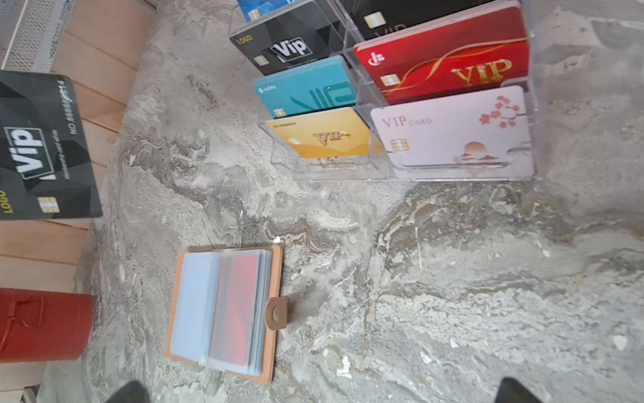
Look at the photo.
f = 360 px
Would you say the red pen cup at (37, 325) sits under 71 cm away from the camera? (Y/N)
Y

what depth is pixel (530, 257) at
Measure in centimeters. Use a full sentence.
Looking through the camera, pixel (530, 257) is about 19.6 cm away.

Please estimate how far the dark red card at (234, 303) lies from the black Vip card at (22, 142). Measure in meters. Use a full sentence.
A string stretched from the dark red card at (234, 303) to the black Vip card at (22, 142) would measure 0.194 m.

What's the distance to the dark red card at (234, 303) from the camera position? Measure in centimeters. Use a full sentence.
From the viewpoint of this photo, the dark red card at (234, 303) is 31.8 cm away.

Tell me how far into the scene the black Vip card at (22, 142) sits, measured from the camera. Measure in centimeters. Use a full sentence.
In this image, the depth of the black Vip card at (22, 142) is roughly 17.9 cm.

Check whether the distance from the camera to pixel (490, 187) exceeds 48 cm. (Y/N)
N

